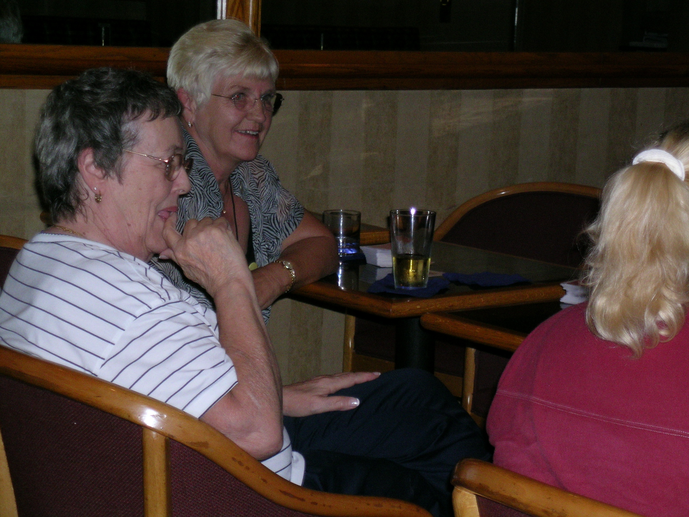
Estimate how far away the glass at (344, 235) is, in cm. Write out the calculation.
Endpoints: (341, 209), (341, 256)
Physical size ≈ 10.1 cm
Size in pixels = 256 − 209 = 47 px
Focal length ≈ 1890 px
Distance from the camera = focal length × physical size ÷ size in pixels = 1890 × 10.1 ÷ 47 = 406.1 cm
